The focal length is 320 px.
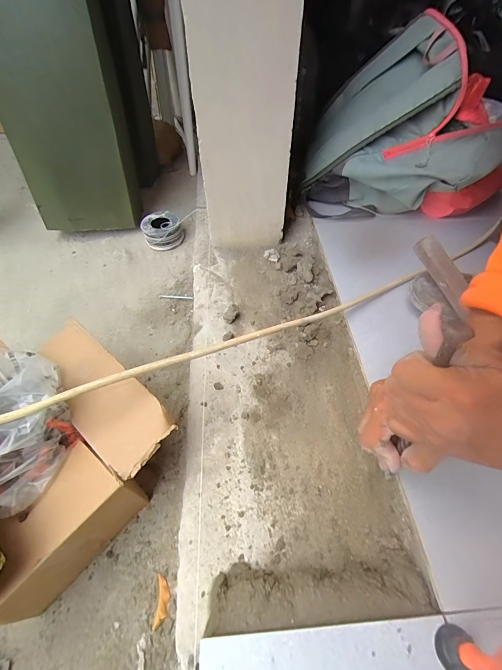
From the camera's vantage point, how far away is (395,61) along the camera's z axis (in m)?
0.543

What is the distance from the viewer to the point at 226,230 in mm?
608

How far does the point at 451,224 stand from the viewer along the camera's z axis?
2.279 feet

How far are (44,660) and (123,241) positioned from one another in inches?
26.72

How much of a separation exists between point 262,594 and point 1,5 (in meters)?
0.819

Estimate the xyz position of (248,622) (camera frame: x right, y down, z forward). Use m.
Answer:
(-0.003, 0.258, 0.286)

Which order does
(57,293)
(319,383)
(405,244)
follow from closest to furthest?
(319,383), (57,293), (405,244)

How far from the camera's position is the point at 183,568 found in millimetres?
347

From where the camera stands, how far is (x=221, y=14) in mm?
386

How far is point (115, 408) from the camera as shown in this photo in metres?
0.370

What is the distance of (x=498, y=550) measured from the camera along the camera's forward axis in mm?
314

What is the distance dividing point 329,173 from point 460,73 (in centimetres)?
23.4

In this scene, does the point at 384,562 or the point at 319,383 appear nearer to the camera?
the point at 384,562

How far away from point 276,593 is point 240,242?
0.549m

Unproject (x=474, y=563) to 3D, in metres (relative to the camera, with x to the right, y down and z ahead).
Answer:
(0.217, 0.221, 0.308)

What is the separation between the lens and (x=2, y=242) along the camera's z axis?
0.754 metres

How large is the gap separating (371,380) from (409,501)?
5.78 inches

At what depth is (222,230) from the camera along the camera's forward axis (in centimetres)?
60.7

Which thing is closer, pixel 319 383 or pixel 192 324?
pixel 319 383

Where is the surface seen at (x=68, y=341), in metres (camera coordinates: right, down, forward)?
(-0.238, 0.008, 0.411)

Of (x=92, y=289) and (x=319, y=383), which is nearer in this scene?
(x=319, y=383)

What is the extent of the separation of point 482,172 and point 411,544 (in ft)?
1.868

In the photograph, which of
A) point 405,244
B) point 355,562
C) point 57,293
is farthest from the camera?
point 405,244
